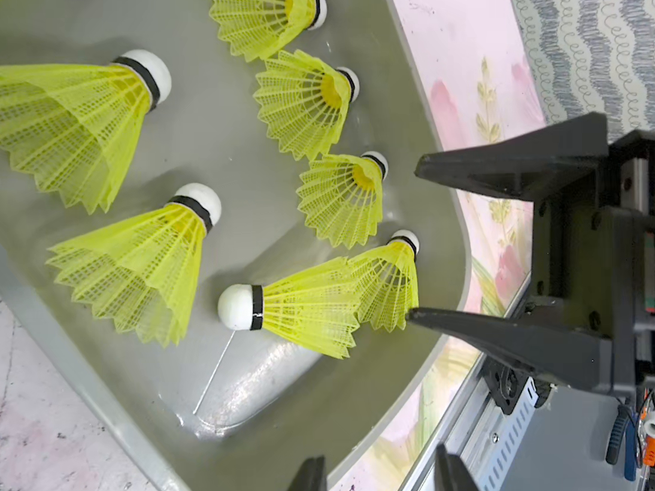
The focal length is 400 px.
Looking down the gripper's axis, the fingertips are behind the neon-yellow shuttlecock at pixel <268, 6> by 24.4 cm.
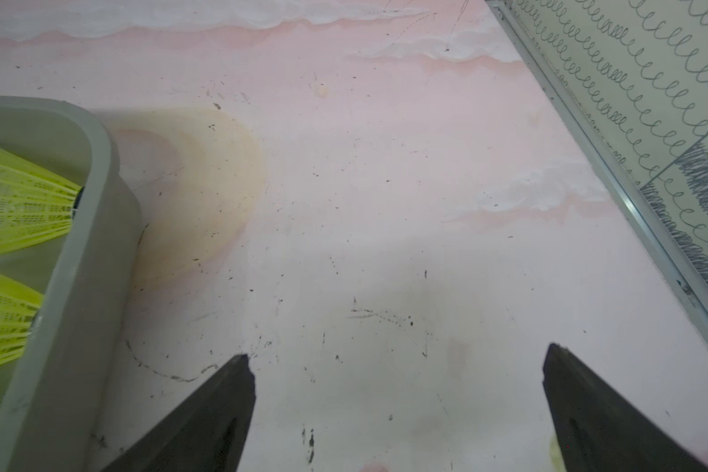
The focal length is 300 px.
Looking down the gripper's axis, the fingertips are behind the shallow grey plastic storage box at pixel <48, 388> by 0.6 cm.
